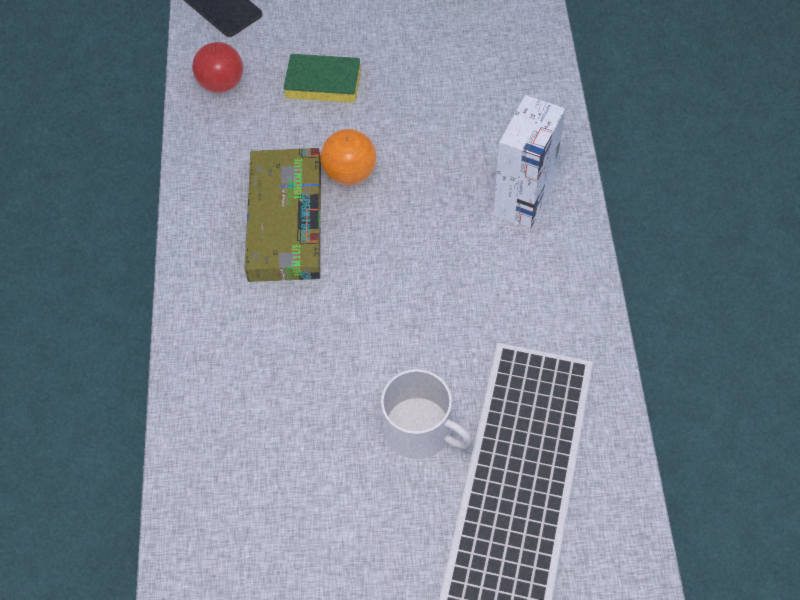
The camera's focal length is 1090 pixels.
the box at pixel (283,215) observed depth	1.56 metres
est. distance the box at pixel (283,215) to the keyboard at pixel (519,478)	0.50 metres
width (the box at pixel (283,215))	0.10 metres
